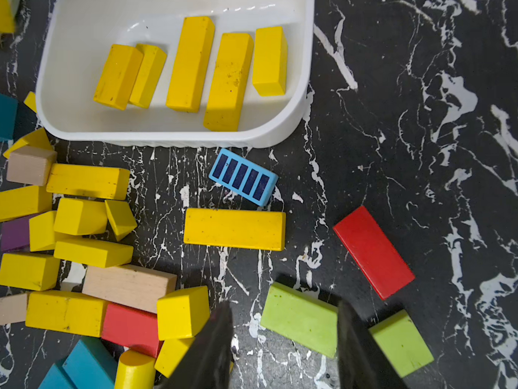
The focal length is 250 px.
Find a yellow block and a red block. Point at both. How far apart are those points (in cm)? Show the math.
Yellow block: at (198, 28), depth: about 25.4 cm
Red block: at (389, 274), depth: about 18.6 cm
Difference across the image: about 26.1 cm
Depth difference = 25.4 - 18.6 = 6.8 cm
Total distance = sqrt(difference across the image^2 + depth difference^2) = sqrt(26.1^2 + 6.8^2) = 27.0 cm
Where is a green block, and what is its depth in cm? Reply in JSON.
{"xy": [301, 318], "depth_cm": 19.4}
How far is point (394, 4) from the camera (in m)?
0.234
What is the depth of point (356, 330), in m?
0.077
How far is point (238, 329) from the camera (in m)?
0.218
